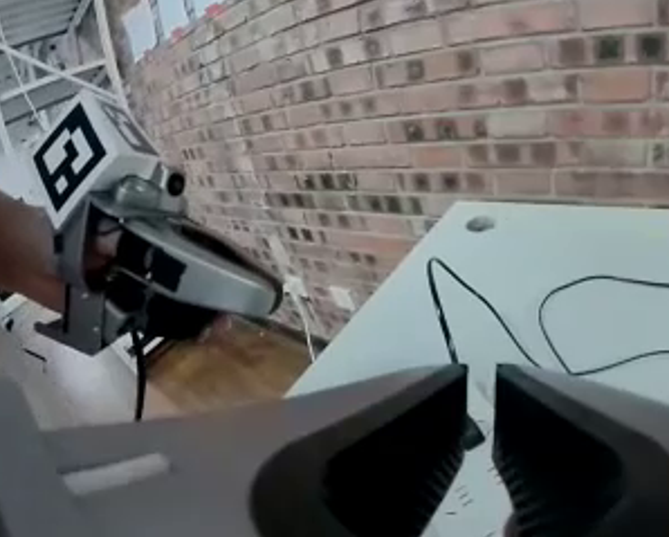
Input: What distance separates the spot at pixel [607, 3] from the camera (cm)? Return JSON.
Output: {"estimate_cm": 28.3}
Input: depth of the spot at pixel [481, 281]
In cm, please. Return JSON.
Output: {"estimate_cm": 45.7}
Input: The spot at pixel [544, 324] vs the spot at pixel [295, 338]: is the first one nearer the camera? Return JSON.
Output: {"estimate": true}
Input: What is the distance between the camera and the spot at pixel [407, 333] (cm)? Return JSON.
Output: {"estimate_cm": 43.7}
